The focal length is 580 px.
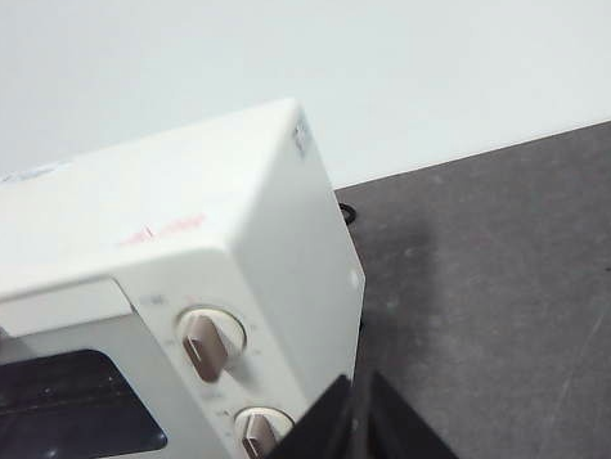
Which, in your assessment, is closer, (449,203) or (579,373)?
(579,373)

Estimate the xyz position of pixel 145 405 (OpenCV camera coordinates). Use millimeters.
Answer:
(-92, 102, 342)

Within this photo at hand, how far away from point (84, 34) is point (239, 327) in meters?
0.550

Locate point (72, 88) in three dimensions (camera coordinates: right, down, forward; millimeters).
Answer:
(-285, -174, 754)

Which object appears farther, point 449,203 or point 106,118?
point 106,118

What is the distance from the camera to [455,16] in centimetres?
63.8

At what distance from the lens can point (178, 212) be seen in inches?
12.54

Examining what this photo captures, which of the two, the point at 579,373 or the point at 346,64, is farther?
the point at 346,64

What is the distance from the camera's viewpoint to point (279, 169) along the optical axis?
363 millimetres

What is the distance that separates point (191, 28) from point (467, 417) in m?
0.530

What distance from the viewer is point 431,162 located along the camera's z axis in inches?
28.89

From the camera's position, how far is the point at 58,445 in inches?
15.12

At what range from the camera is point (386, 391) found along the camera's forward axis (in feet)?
0.355

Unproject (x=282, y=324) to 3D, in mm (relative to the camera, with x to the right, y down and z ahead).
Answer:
(-12, 50, 307)

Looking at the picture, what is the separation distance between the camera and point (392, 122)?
0.713 metres

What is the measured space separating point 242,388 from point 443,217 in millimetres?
364

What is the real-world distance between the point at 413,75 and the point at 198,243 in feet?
1.567

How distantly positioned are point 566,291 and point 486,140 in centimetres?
29.9

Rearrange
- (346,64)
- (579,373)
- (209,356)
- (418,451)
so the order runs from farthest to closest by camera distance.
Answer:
(346,64) > (579,373) > (209,356) > (418,451)

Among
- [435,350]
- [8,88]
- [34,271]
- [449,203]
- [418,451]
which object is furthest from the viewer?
[8,88]

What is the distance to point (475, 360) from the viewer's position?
427 mm

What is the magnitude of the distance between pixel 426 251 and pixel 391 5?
0.277m

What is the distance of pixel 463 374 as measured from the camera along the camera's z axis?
1.375 feet
